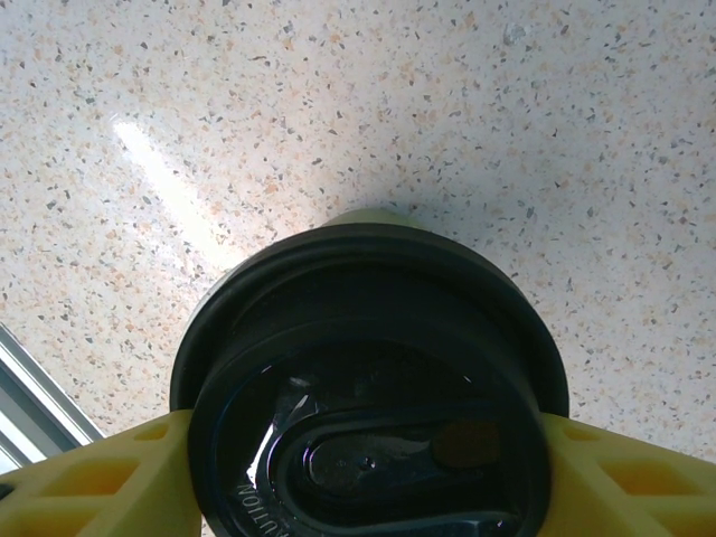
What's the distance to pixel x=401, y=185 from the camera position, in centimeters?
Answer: Its depth is about 19.4 centimeters.
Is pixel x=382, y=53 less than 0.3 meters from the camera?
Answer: yes
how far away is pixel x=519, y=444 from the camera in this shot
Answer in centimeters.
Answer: 7.8 centimeters or so.
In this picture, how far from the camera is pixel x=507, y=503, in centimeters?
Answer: 8.3 centimeters.
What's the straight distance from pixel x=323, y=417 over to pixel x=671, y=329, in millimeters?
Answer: About 201 millimeters, straight-line.
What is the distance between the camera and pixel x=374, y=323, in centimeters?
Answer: Roughly 7.4 centimeters.
